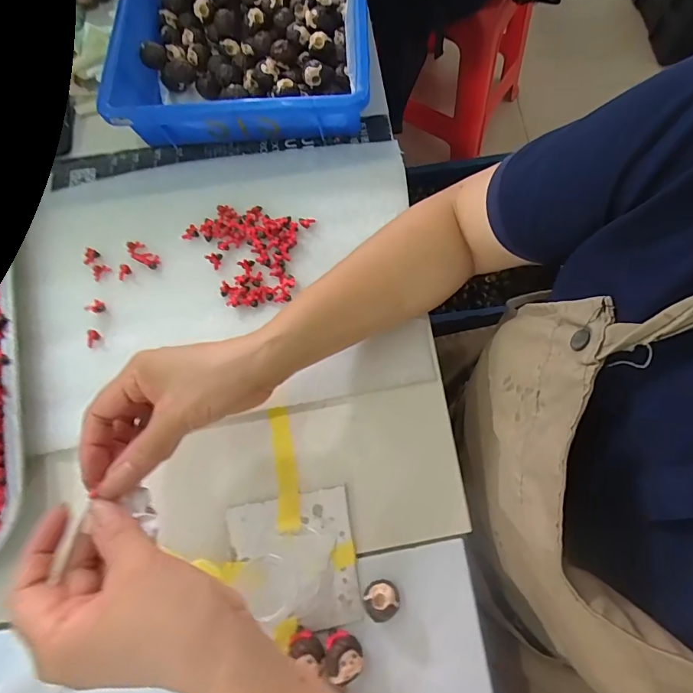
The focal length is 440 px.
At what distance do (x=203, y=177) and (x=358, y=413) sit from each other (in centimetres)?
27.5

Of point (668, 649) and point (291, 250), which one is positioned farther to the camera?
point (291, 250)

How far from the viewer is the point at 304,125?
413 mm

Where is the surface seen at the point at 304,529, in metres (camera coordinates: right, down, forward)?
(-0.028, 0.133, 0.359)

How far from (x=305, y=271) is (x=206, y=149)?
178 mm

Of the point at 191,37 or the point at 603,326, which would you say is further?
the point at 191,37

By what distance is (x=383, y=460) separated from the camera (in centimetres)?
36.8

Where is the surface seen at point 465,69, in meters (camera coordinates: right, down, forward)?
(0.292, -0.683, 0.975)

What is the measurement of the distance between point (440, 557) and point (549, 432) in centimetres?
16.8

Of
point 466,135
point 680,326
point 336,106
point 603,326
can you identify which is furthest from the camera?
point 466,135

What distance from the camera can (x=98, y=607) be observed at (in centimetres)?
25.1

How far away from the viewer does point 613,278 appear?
21.3 cm

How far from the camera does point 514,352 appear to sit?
0.292 metres

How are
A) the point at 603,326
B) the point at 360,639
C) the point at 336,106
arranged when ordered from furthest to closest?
the point at 336,106
the point at 360,639
the point at 603,326

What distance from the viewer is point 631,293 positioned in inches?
8.01

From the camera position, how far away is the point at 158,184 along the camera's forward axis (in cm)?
44.6

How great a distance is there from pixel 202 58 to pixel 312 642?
536 millimetres

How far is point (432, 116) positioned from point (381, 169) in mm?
886

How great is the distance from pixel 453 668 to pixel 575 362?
9.29 inches

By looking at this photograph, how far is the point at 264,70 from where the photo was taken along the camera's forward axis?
0.423 meters

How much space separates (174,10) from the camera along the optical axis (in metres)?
0.468

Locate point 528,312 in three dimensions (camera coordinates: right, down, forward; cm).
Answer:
(13.1, -2.5, 30.0)

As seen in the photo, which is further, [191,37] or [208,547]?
[191,37]
